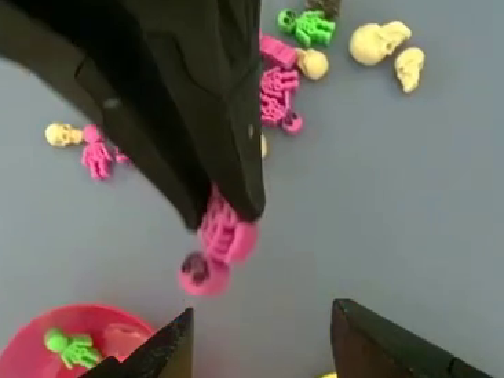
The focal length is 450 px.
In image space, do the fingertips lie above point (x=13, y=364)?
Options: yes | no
yes
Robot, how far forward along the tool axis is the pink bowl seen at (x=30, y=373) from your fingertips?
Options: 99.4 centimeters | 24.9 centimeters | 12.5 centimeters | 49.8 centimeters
12.5 centimeters
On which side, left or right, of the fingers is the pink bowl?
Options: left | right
left
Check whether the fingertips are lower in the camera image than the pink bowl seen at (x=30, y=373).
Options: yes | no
no
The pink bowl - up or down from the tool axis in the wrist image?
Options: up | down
down
